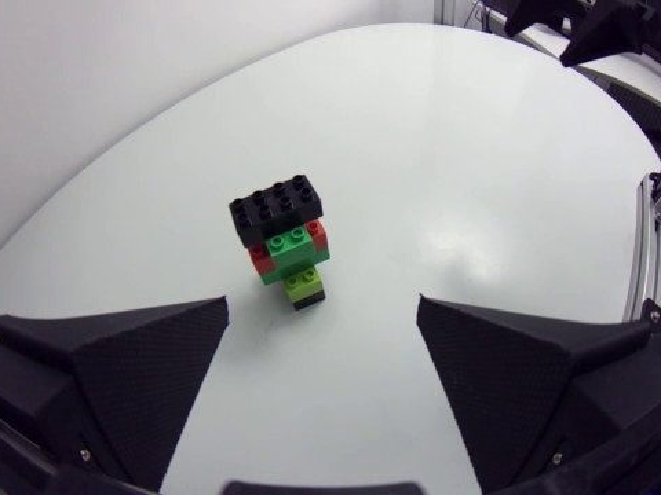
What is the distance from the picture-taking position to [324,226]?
1.155 feet

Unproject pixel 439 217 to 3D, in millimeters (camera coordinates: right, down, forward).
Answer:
(126, -32, 343)

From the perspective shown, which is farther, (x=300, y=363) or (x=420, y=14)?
(x=420, y=14)

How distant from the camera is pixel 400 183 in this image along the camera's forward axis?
1.240 feet

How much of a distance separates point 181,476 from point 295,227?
0.831ft

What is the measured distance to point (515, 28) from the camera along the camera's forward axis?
0.627 feet

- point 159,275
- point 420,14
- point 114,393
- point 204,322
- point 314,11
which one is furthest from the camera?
point 420,14

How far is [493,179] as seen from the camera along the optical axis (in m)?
0.369

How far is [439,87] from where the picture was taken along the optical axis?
0.517 meters

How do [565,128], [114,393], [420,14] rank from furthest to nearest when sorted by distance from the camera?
[420,14] > [565,128] > [114,393]

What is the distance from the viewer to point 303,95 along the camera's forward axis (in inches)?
20.95

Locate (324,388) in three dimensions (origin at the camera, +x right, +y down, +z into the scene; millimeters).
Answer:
(-5, 122, 252)

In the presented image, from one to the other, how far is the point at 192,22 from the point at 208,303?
706mm

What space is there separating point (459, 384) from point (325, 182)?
33.7cm

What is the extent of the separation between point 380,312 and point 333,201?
5.89 inches

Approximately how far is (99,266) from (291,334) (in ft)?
0.965

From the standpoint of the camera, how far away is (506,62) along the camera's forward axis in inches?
23.30

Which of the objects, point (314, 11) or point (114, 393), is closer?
point (114, 393)

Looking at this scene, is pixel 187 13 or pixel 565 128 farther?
pixel 187 13

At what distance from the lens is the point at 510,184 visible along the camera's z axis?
1.185 feet

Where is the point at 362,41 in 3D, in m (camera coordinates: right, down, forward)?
(0.090, -0.535, 0.689)

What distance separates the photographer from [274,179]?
40.4 cm

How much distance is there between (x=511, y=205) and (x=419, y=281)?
16.7 cm
